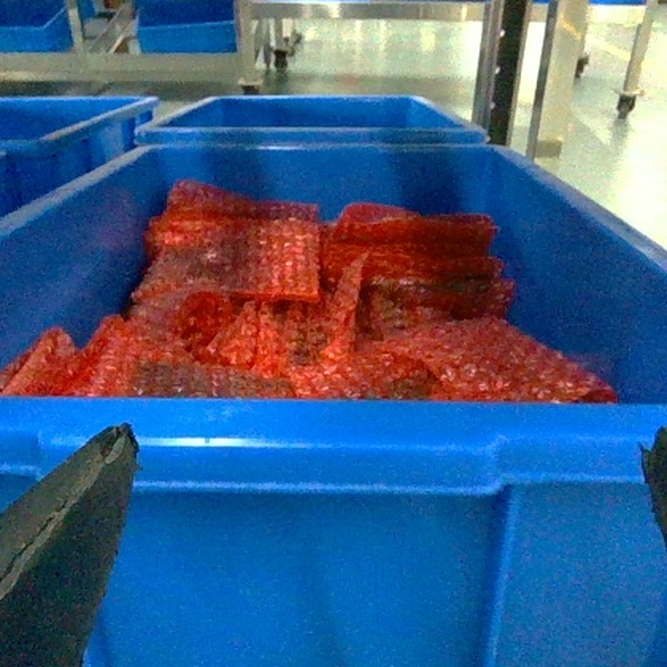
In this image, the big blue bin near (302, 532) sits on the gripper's left.
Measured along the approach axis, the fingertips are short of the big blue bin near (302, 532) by 0.051 m.
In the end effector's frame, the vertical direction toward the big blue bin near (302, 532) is down.
